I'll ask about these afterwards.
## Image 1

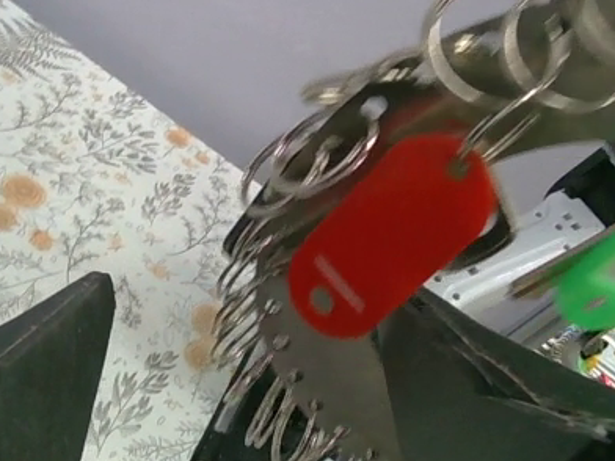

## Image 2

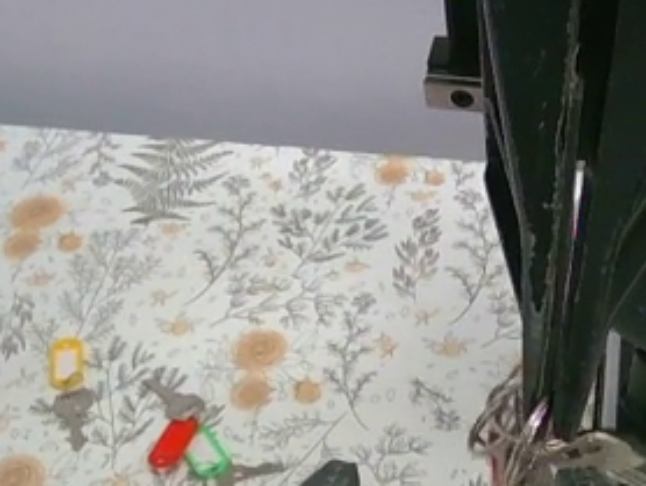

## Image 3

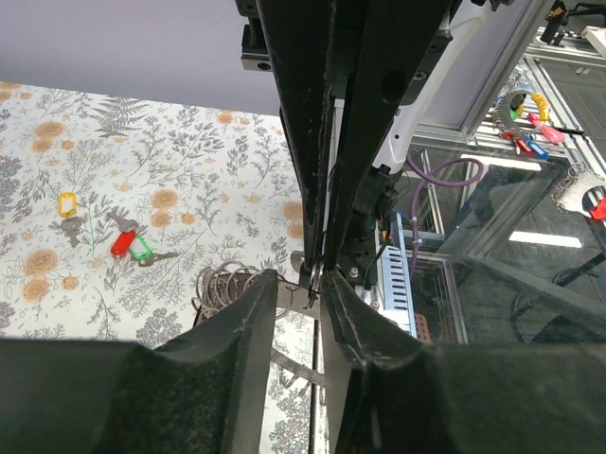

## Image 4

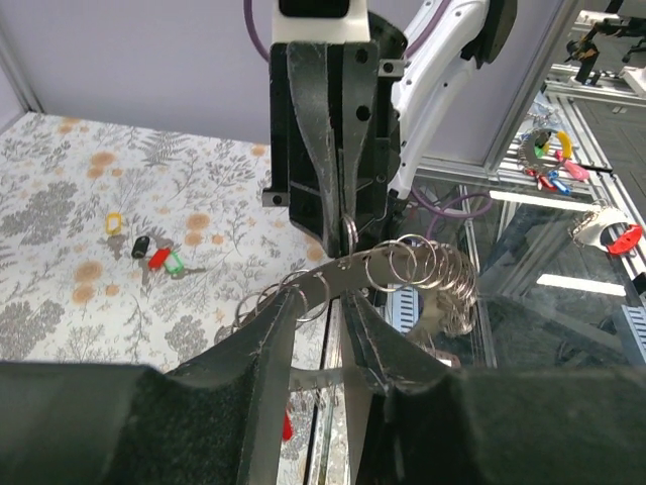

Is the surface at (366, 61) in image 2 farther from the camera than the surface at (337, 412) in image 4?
Yes
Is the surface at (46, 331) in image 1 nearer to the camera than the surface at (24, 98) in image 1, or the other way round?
surface at (46, 331) in image 1
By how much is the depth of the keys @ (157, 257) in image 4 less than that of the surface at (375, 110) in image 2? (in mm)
247
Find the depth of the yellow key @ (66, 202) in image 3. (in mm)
542
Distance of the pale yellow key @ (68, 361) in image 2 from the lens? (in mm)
678
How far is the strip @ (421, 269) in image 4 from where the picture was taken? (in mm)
167
